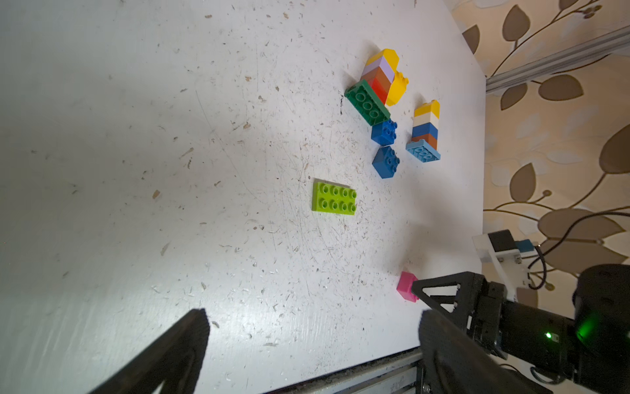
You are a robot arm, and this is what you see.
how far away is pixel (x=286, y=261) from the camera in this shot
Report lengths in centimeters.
Approximately 23.1 cm.
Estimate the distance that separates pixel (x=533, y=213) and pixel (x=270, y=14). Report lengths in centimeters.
Looks like 79.1 cm.
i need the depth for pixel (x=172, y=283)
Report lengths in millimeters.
Approximately 169 mm.
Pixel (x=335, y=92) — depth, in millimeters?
Pixel (x=335, y=92) sits about 284 mm away.
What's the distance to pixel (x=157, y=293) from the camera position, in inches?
6.4 in.
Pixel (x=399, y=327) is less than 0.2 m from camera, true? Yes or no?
no
